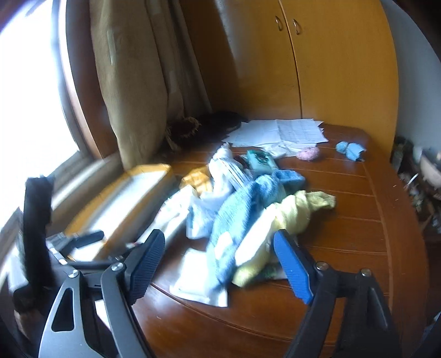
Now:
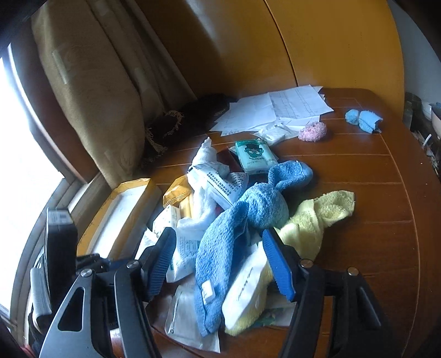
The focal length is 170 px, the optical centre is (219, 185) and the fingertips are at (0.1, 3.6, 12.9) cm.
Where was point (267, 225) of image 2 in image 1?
[272, 200]
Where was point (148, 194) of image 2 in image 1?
[166, 178]
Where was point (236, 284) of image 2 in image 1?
[250, 234]
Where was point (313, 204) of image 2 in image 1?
[304, 194]
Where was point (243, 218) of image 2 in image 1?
[257, 192]
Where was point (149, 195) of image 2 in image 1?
[166, 179]
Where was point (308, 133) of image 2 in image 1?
[304, 153]
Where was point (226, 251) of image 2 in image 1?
[245, 210]
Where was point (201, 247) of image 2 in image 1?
[222, 209]
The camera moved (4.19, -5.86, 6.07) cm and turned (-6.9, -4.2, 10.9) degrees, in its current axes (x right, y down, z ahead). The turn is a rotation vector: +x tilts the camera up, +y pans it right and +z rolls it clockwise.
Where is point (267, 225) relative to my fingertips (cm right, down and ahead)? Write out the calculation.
Match in image 1: (272, 200)
Lens distortion: small
Without the rotation = (272, 200) rotated by (6.9, 4.2, -10.9) degrees = (286, 168)
Shift in y = 168 - 225 = -57 px
Pixels from centre = 168 - 185 = -17 px
Depth = (focal length × move down - pixels from centre × move ahead) / shift = (170 × (-5.86) - (-17) × 6.07) / (-57) = (-996.2 - (-103.19)) / (-57) = -893.01 / (-57) = 15.7 cm
Right of the camera ≈ 4.6 cm
Down from the camera ≈ 4.0 cm
From the fingertips = (right, down, depth) - fingertips = (4.6, 4.0, 15.7) - (0.1, 3.6, 12.9) = (4.5, 0.4, 2.8) cm
Between the fingers? no
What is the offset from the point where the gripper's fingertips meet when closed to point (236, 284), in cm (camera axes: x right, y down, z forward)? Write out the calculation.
Match in image 1: (250, 234)
Lens distortion: too large to triangulate
Estimated depth ≈ 12.4 cm
Right of the camera ≈ 1.4 cm
Down from the camera ≈ 8.3 cm
From the fingertips = (right, down, depth) - fingertips = (1.4, 8.3, 12.4) - (0.1, 3.6, 12.9) = (1.3, 4.7, -0.5) cm
Between the fingers? no
